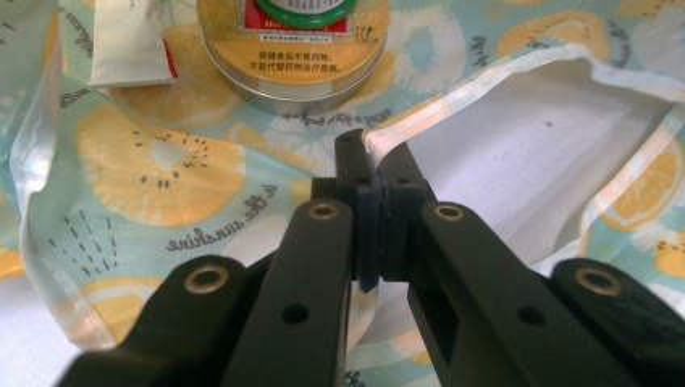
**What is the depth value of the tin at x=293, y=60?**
12.1 centimetres

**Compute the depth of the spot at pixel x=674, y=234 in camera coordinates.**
14.0 centimetres

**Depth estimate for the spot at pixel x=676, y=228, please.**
14.1 centimetres

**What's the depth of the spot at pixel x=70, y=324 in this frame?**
8.8 centimetres

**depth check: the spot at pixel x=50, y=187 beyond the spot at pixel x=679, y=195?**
nope

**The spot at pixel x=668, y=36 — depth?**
16.0 centimetres

